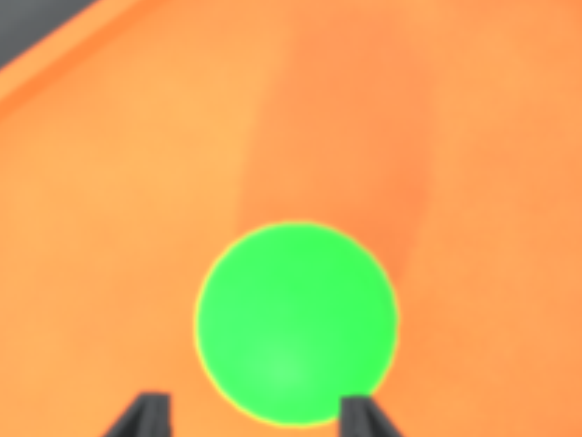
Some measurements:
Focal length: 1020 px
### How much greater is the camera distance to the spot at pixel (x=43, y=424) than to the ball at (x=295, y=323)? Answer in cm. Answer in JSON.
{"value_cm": 4.2}

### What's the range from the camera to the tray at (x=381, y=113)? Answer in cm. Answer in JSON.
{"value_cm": 26.4}

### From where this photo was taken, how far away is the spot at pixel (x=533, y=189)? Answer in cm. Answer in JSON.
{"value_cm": 25.4}

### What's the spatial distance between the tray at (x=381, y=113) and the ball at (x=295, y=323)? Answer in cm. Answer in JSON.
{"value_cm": 8.1}

